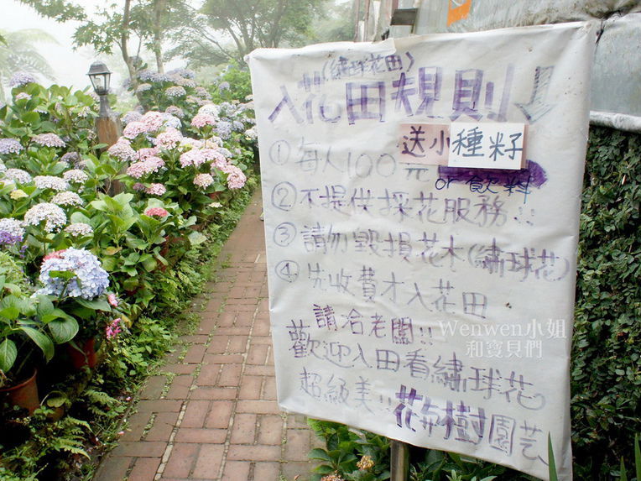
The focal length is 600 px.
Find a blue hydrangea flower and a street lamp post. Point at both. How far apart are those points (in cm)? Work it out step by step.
Blue hydrangea flower: pixel (81, 278), depth ≈ 200.5 cm
Street lamp post: pixel (104, 112), depth ≈ 419.1 cm
Gap across the image ≈ 114.7 cm
Depth gap = 419.1 - 200.5 = 218.6 cm
Distance = √(gap across the image² + depth gap²) = √(114.7² + 218.6²) = 246.9 cm
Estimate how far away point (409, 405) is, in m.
1.487
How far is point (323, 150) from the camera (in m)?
1.420
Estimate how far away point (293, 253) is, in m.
1.503
